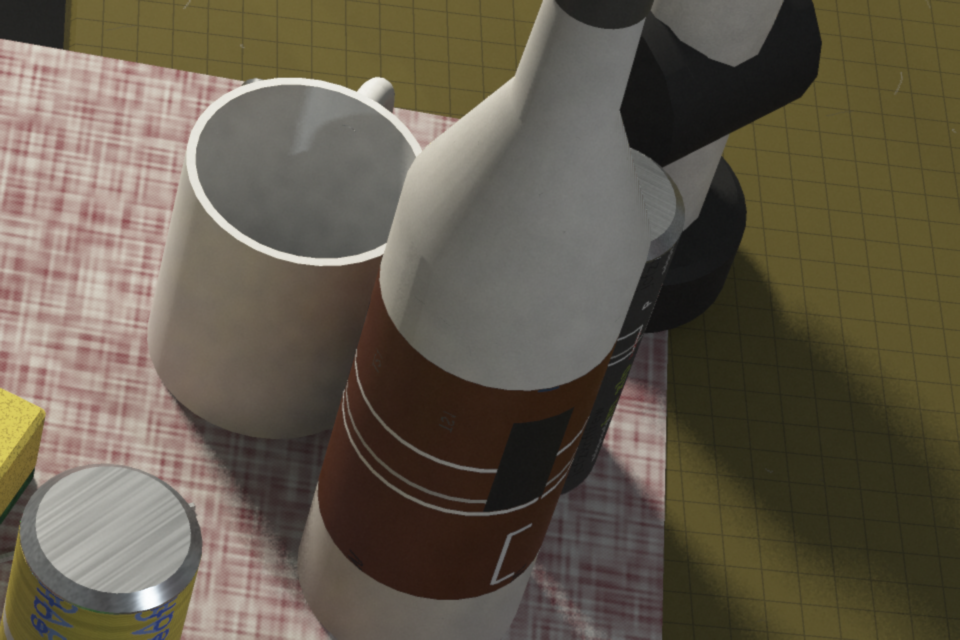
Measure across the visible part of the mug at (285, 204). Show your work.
Physical size ≈ 12.2 cm
Edges: (215, 424), (325, 82)
Size in the image = √((325 - 215)² + (424 - 82)²) = 359 px
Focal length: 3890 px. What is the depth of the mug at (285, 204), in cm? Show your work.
Distance = focal length · physical size / size in the image = 3890 · 12.2 / 359 = 132.2 cm
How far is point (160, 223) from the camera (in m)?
1.376
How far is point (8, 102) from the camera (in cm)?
139.7
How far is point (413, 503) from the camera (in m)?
1.212
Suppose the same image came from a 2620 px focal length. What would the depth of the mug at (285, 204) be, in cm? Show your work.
Distance = focal length · physical size / size in the image = 2620 · 12.2 / 359 = 89.0 cm
